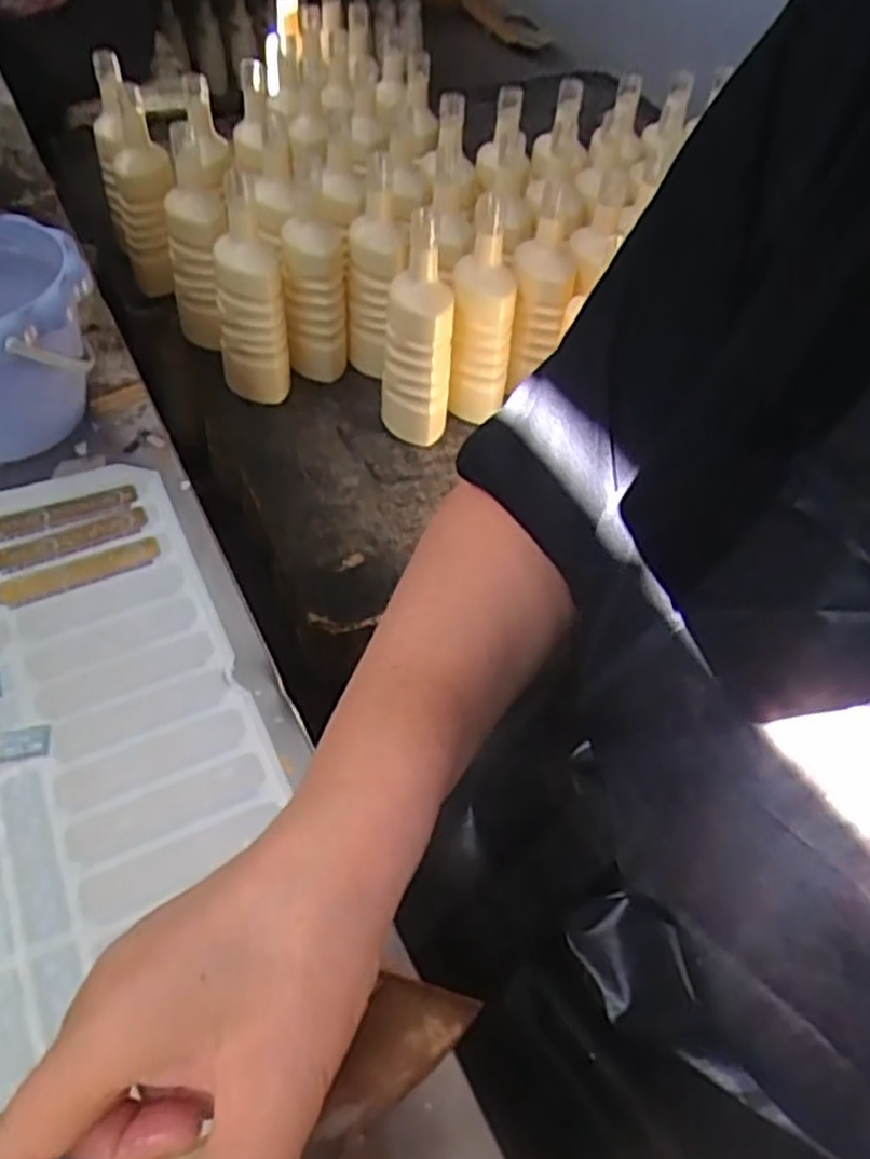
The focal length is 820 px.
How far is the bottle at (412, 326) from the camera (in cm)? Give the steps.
Opposite edges: (429, 207), (412, 446)
Physical size ~ 25.4 cm
Size in the image = sqrt((429 - 412)**2 + (446 - 207)**2) = 240 px
Depth = focal length * physical size / size in the image = 820 * 25.4 / 240 = 86.8 cm
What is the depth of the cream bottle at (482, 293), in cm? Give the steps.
Opposite edges: (488, 191), (479, 424)
Physical size ~ 25.6 cm
Size in the image = sqrt((488 - 479)**2 + (424 - 191)**2) = 233 px
Depth = focal length * physical size / size in the image = 820 * 25.6 / 233 = 90.1 cm
